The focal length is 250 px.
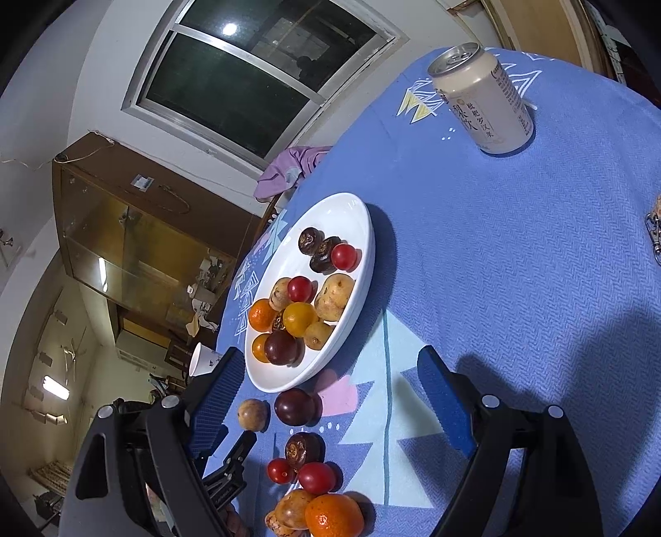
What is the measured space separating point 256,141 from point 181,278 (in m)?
1.00

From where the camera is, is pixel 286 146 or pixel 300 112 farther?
pixel 286 146

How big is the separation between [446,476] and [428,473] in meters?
0.01

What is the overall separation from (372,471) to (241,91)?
1.61 meters

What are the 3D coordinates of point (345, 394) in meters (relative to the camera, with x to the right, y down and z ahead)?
(0.012, 0.099, 0.207)

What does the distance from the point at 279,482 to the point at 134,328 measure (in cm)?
463.1

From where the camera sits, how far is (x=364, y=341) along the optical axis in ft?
0.72

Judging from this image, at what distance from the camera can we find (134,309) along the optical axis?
1658mm

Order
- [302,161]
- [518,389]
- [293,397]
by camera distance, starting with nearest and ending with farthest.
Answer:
[518,389] → [293,397] → [302,161]

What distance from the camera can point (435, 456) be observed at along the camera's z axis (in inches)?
4.73

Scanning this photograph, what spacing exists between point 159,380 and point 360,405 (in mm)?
3903

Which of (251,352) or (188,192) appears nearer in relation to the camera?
(251,352)

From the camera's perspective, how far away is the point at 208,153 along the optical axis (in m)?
1.21

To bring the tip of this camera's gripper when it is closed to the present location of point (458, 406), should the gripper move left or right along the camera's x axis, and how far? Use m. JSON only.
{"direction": "right", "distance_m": 0.042}

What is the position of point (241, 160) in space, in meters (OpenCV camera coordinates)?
(-0.554, -0.733, 1.351)

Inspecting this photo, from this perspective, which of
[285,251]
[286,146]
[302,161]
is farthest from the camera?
[286,146]

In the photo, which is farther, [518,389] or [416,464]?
[416,464]

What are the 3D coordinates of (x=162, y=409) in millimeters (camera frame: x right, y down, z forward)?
(-56, 42, 62)

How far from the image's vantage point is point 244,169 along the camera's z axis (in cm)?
135.2

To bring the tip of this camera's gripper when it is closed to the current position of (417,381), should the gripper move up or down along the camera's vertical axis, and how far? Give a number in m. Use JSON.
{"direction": "down", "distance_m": 0.032}

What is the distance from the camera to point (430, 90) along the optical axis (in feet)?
0.93

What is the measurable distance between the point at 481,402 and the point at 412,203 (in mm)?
213

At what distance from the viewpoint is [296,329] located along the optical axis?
258mm

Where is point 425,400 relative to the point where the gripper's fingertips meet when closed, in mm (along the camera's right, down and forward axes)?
(60, 42, 18)

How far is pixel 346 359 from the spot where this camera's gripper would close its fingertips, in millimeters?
104

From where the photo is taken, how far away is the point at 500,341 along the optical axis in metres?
0.12

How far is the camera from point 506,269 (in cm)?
13.7
